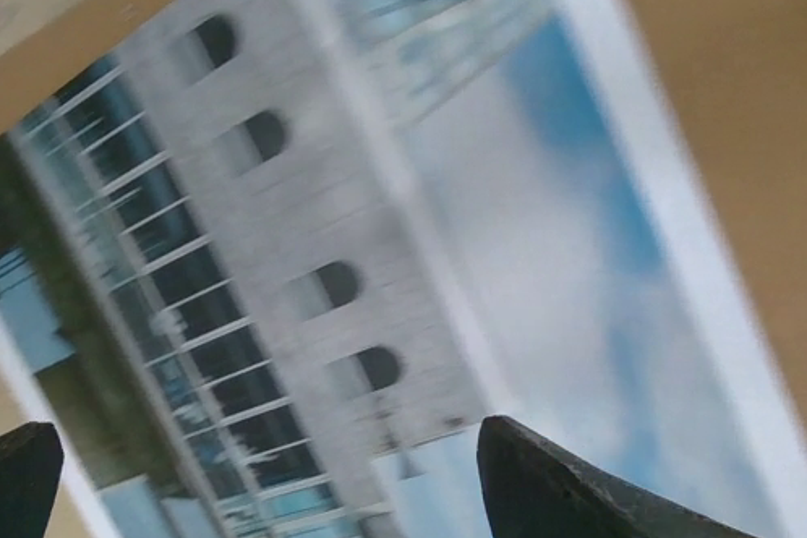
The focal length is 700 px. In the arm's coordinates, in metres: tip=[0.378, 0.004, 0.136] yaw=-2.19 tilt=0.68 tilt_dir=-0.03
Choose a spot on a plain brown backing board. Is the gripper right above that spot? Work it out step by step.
Plain brown backing board: at (742, 193)
Going straight down, the gripper lands at: (415, 303)
Error right in the image ≈ 0.095 m
Error up in the image ≈ 0.043 m
Image right, in the arm's axes = (cos(yaw), sin(yaw)) = (cos(-2.19), sin(-2.19)) = (-0.580, -0.814)
Image up, in the arm's axes = (-sin(yaw), cos(yaw)) = (0.814, -0.580)
Move = error right × image right + error up × image up = 0.095 × (-0.580, -0.814) + 0.043 × (0.814, -0.580) = (-0.020, -0.102) m
New position = tip + move = (0.378, 0.004) + (-0.020, -0.102) = (0.358, -0.098) m
Length of the move = √((-0.020)² + (-0.102)²) = 0.104 m
Lined up (within 0.02 m)? 0.104 ≥ 0.02, so no
